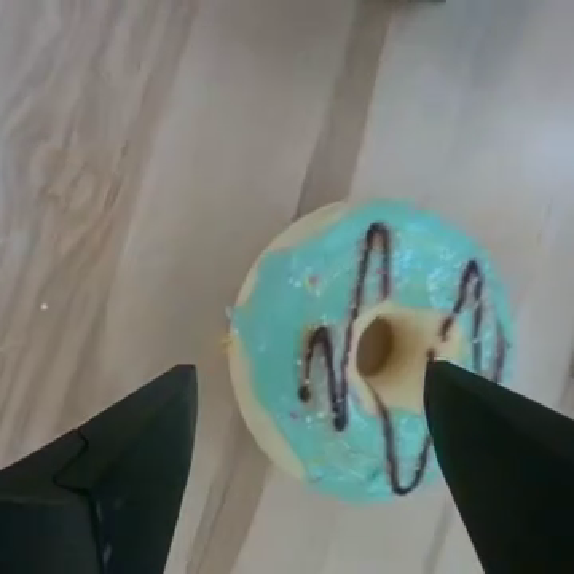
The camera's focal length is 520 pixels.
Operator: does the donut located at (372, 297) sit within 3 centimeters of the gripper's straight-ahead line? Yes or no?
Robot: yes
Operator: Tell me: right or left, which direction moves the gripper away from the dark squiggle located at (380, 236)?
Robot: left
